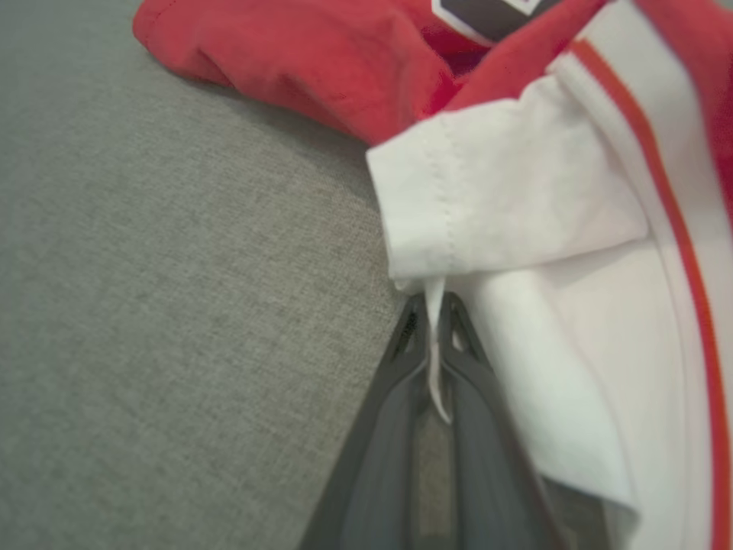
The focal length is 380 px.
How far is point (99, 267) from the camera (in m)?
0.119
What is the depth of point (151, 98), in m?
0.165
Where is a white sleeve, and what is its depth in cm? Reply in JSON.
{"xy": [502, 188], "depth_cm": 8.0}
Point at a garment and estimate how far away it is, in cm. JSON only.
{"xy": [682, 304], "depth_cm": 9.2}
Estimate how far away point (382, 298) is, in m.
0.107
